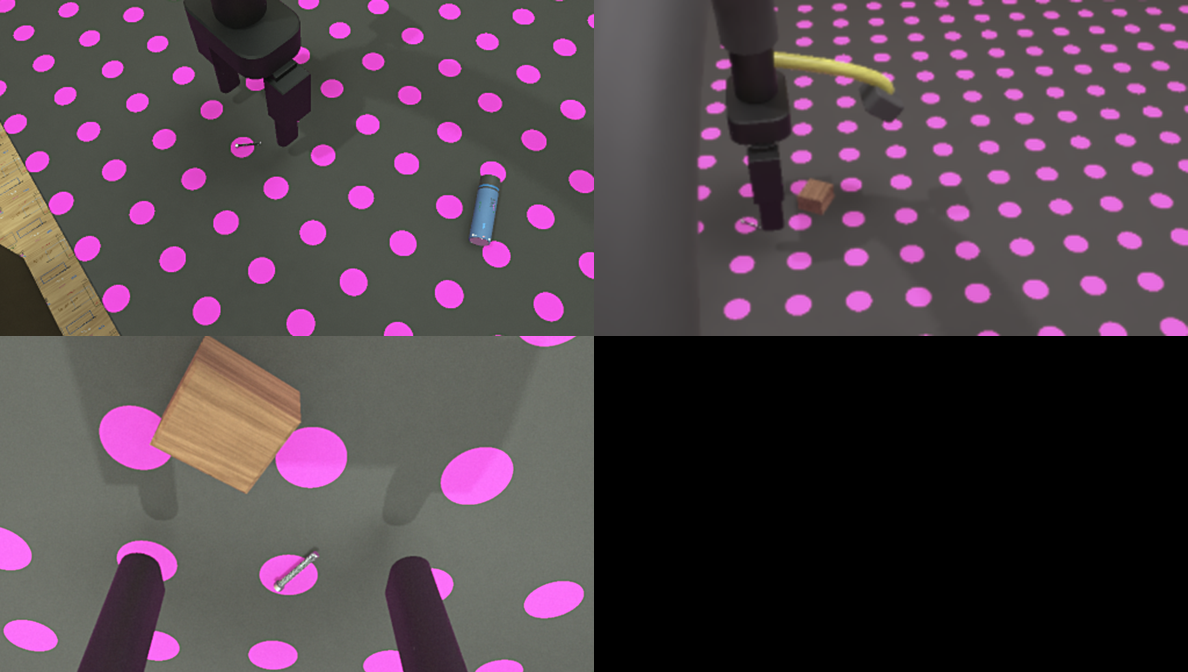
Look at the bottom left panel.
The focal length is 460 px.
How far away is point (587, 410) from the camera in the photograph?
0.482ft

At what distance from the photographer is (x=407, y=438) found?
5.98 inches

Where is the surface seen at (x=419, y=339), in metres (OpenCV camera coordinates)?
(0.035, -0.047, 0.132)

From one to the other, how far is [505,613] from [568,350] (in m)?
0.121

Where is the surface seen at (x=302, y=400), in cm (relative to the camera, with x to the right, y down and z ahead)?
(0.1, -3.2, 14.3)

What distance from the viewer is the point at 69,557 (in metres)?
0.184

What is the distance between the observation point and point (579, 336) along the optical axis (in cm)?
13.2

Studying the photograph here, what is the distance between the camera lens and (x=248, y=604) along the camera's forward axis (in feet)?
0.667

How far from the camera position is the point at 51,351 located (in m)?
0.132

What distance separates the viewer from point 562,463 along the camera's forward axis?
159 mm

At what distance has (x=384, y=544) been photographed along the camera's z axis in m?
0.181

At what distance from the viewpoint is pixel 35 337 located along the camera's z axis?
12.9 centimetres

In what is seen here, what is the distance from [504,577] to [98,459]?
0.167 m

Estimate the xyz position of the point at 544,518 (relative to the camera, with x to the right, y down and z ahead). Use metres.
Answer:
(0.093, 0.005, 0.174)
